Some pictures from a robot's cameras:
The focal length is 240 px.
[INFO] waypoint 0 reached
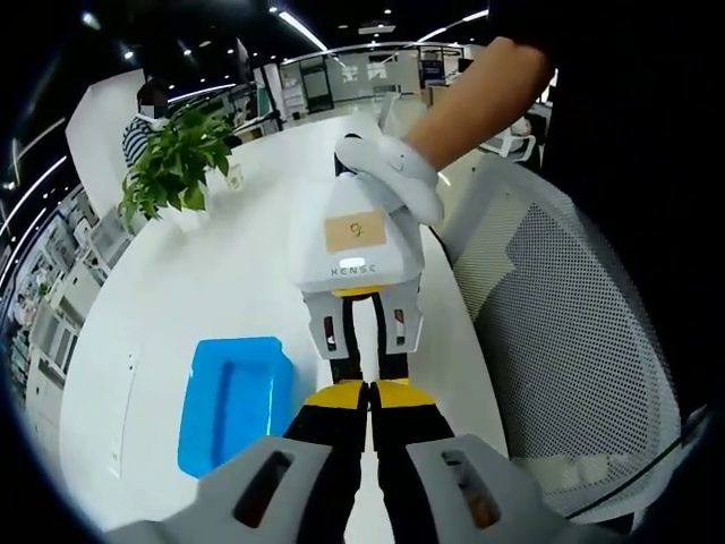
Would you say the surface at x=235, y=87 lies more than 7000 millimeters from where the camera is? no
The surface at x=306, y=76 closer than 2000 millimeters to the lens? no
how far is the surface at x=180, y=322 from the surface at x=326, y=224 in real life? 407 millimeters
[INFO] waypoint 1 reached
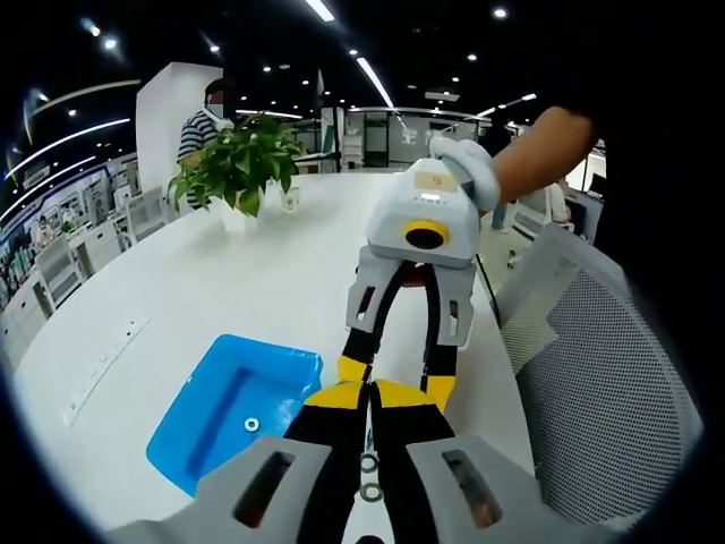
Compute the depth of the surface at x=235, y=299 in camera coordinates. 360 millimeters
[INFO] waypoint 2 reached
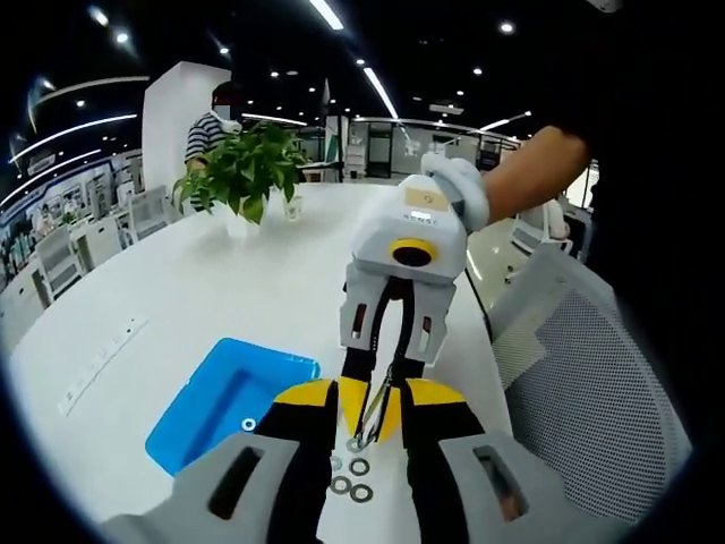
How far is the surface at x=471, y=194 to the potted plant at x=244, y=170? 529 millimeters
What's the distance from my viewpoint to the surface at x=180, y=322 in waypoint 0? 327 millimeters
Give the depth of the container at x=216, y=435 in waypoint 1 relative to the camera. 159 millimeters
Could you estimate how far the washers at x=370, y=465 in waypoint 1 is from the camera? 156 millimeters
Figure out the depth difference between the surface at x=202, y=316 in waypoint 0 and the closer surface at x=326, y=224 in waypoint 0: 231 millimeters
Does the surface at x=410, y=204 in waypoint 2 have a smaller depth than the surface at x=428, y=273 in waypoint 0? yes
